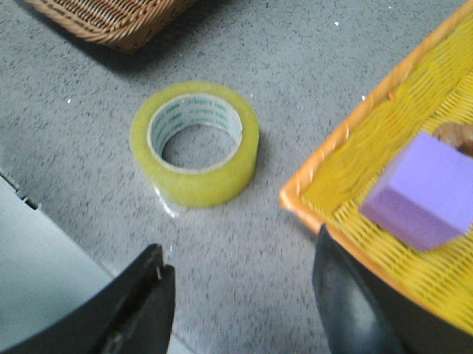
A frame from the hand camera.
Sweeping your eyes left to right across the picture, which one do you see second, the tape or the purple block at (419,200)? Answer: the purple block
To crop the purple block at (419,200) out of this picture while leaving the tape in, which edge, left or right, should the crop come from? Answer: right
